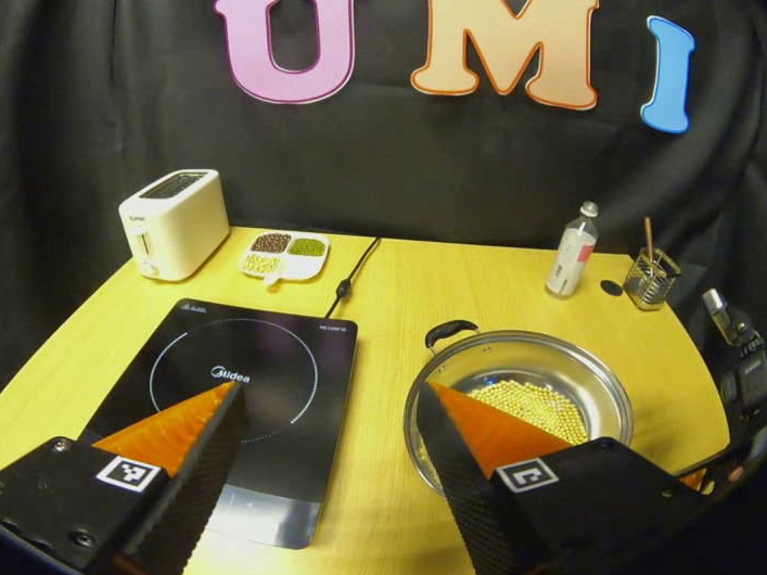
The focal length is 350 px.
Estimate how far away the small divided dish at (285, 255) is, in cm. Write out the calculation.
Real span ≈ 16.0 cm
Edges: (243, 254), (325, 261)
Span in pixels = √((325 - 243)² + (261 - 254)²) = 82 px
Depth = focal length · real span / span in pixels = 350 · 16.0 / 82 = 68.3 cm
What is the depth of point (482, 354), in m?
0.361
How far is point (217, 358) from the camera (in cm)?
37.4
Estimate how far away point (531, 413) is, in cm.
31.2
